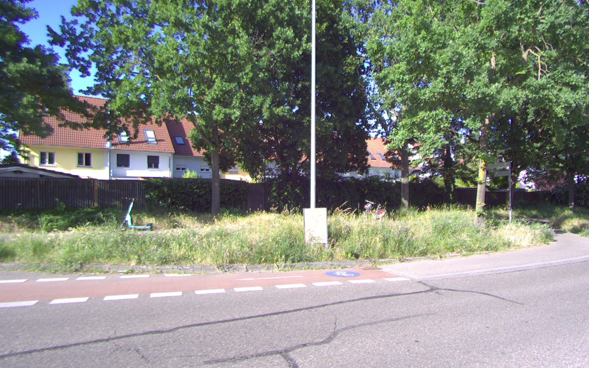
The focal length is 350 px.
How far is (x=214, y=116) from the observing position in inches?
531

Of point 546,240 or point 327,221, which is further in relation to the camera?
point 546,240

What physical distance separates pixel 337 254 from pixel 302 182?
1388cm

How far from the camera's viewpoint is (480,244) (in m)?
10.4

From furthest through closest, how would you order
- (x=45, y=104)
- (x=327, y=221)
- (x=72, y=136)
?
1. (x=72, y=136)
2. (x=45, y=104)
3. (x=327, y=221)

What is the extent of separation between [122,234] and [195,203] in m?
10.2

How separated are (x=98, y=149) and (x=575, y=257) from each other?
112 feet

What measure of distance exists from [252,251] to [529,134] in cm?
2750

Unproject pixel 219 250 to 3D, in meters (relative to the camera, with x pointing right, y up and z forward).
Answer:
(-1.68, -1.42, 7.80)

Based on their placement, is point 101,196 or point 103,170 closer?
point 101,196

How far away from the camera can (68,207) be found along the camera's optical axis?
15.1 metres

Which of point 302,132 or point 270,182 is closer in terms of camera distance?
point 302,132

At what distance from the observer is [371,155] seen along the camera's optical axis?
56.6 meters

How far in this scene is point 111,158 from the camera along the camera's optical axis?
3244cm

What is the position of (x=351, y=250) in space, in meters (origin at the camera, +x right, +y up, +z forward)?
(1.44, -1.64, 9.01)

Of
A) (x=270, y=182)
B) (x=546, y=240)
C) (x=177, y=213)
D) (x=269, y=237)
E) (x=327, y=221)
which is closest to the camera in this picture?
(x=269, y=237)

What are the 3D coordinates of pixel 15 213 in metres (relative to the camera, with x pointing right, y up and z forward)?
(-10.69, -1.09, 13.20)

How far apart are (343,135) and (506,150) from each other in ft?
46.6

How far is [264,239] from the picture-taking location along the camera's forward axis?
29.2 ft

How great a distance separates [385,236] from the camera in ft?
31.2

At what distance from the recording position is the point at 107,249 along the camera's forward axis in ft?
26.8

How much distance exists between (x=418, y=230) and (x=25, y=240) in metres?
10.0

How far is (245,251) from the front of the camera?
27.3ft
